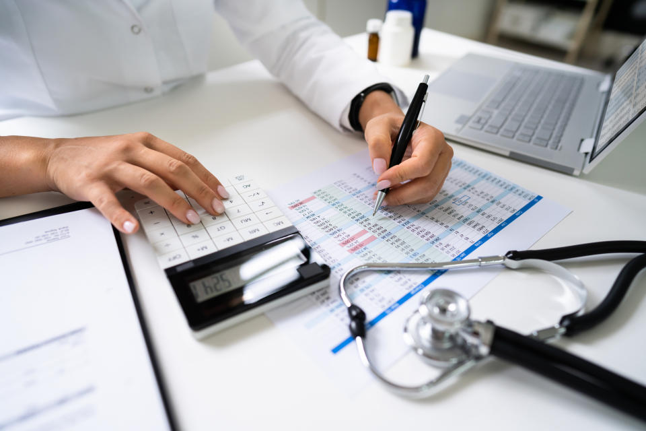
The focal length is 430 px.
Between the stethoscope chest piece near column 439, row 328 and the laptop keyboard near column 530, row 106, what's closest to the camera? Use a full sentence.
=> In the depth comparison of the stethoscope chest piece near column 439, row 328 and the laptop keyboard near column 530, row 106, the closer one is the stethoscope chest piece.
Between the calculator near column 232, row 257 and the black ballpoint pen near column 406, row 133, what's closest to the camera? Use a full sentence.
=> In the depth comparison of the calculator near column 232, row 257 and the black ballpoint pen near column 406, row 133, the closer one is the calculator.
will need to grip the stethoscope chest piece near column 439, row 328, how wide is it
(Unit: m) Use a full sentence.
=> Width-wise, the stethoscope chest piece near column 439, row 328 comes in at 0.048 m.
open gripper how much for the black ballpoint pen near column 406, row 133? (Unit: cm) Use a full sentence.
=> A gripper closing on the black ballpoint pen near column 406, row 133 needs an opening of about 1.1 cm.
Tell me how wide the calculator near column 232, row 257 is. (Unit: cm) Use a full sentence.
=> The calculator near column 232, row 257 has a width of 13.1 cm.
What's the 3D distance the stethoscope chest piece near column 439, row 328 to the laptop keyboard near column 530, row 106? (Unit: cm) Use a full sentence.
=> Measured point to point, the stethoscope chest piece near column 439, row 328 and the laptop keyboard near column 530, row 106 are 37.8 cm apart.
